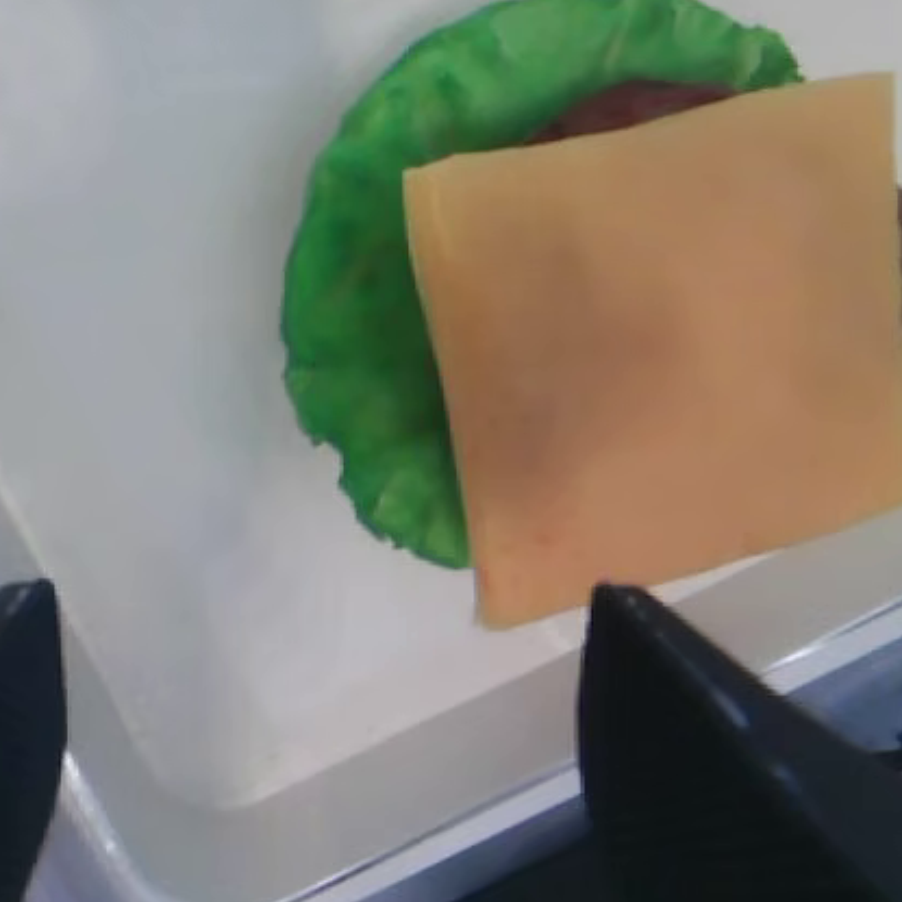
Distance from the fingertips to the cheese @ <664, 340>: 3.8 inches.
